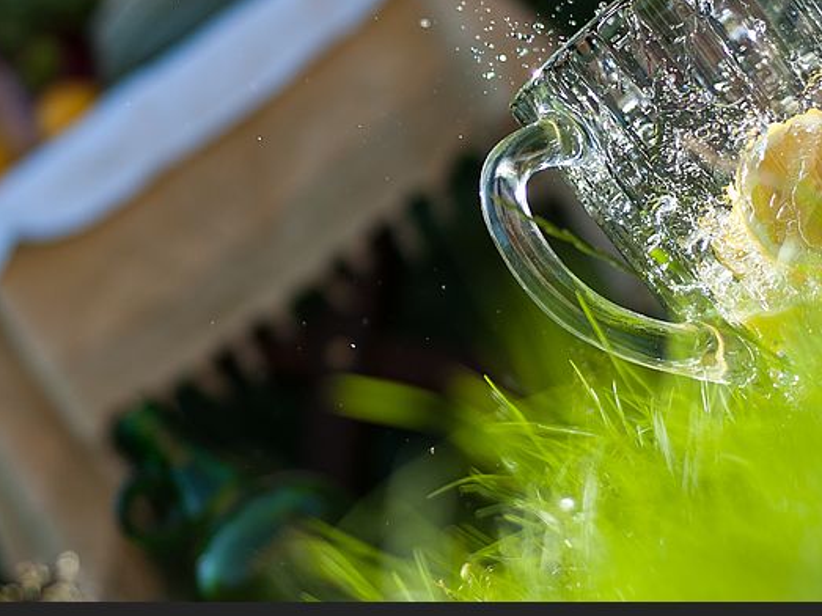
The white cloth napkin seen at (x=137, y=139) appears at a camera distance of 233.1cm.
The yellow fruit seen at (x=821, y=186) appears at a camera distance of 91.9cm.
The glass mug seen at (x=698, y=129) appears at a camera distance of 96.9cm.
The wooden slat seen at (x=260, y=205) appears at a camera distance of 228.2cm.
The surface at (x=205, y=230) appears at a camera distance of 227.4cm.
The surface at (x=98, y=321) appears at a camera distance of 226.5cm.
